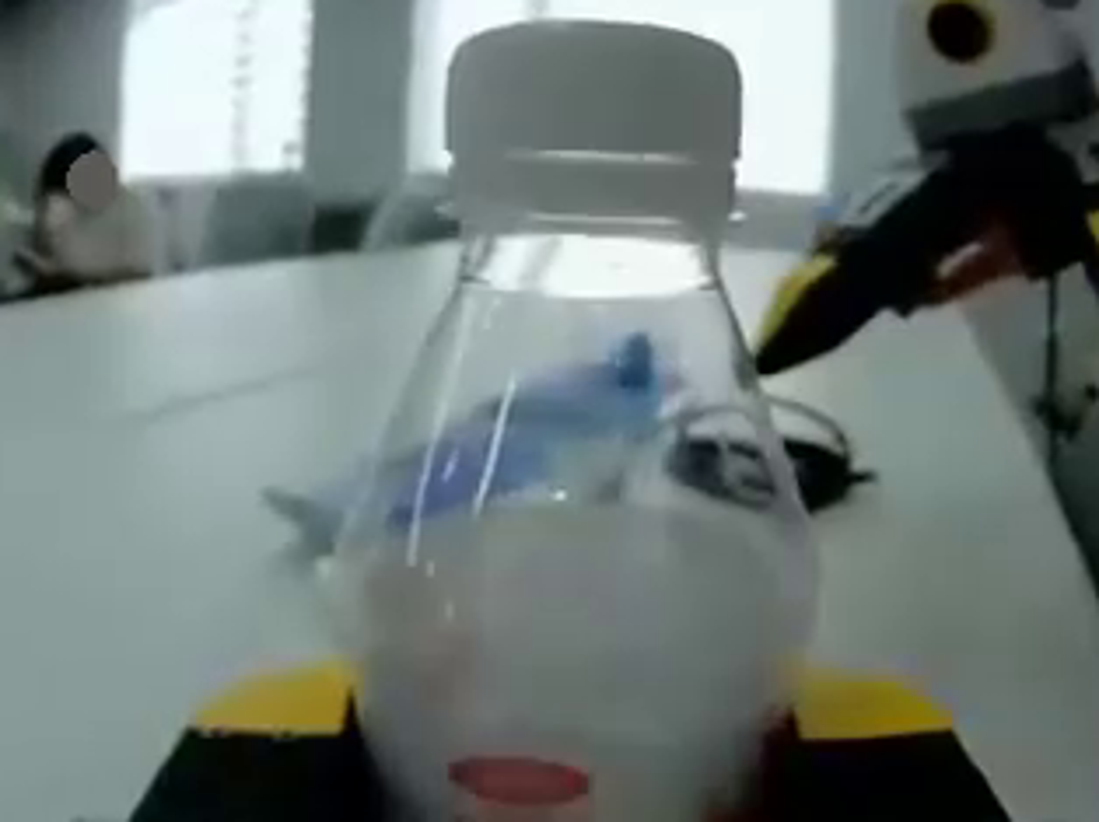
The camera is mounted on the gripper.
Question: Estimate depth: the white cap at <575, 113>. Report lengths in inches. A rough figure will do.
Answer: 3 in

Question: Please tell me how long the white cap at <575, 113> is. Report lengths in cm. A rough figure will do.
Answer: 3 cm

